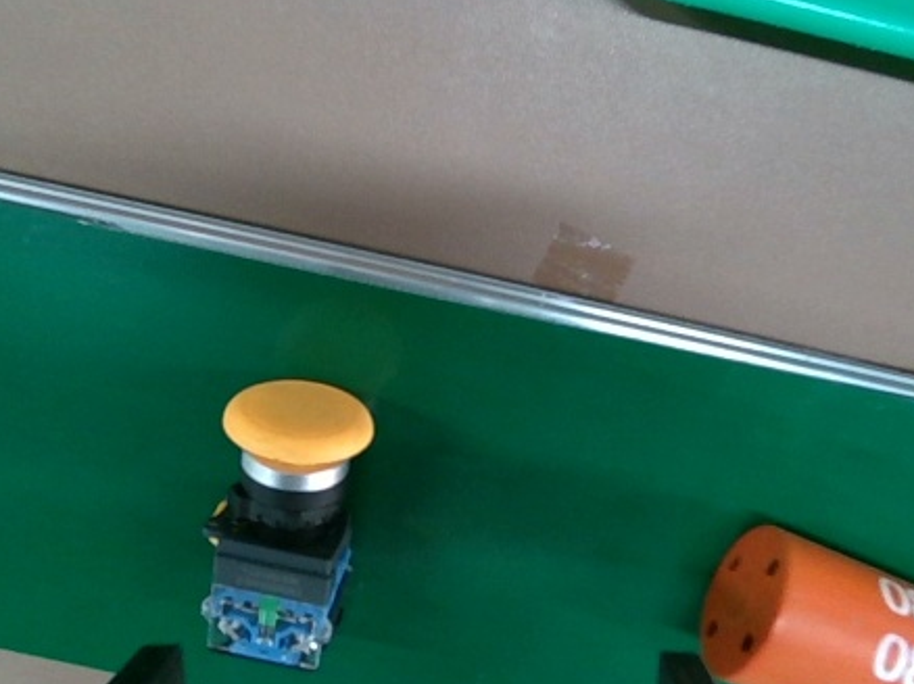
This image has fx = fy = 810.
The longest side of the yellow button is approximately 39 mm.
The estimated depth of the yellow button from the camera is 211 mm.
